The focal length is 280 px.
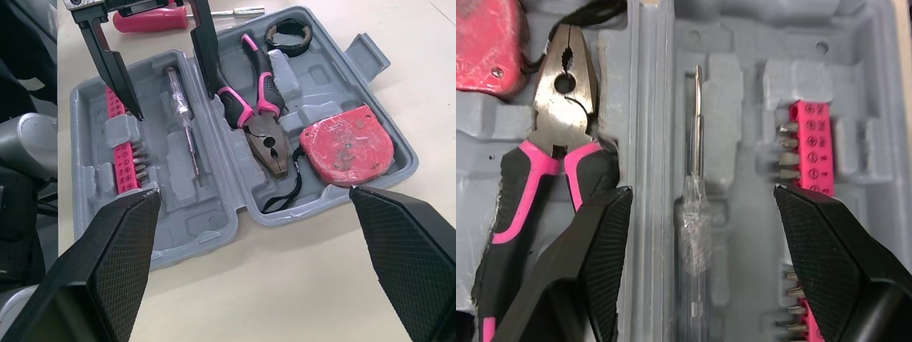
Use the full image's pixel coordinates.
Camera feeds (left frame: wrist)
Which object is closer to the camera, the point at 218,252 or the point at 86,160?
the point at 218,252

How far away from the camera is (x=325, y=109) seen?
0.709ft

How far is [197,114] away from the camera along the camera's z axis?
0.23 metres

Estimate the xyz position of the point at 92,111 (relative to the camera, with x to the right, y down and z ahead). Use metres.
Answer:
(-0.136, -0.060, 0.279)

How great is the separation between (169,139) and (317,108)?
12.0cm

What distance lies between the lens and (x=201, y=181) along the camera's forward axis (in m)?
0.21

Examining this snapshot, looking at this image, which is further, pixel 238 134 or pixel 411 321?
pixel 238 134

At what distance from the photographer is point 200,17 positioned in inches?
7.43

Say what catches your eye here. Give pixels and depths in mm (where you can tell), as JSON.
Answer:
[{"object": "pliers", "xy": [260, 120], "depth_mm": 221}, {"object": "clear-handled screwdriver", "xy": [181, 114]}, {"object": "tool case", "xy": [229, 178], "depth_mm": 204}]

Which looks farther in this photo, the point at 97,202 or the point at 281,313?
the point at 97,202

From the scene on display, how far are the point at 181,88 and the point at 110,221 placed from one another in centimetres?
20.6

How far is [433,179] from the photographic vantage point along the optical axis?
20.8cm

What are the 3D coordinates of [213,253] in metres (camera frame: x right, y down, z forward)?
(-0.011, 0.061, 0.209)

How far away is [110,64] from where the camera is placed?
0.19 metres

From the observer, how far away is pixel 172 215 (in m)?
0.21

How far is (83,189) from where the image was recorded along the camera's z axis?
22.2 cm

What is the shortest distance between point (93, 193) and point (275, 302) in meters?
0.16

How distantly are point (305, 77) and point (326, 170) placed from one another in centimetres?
10.2
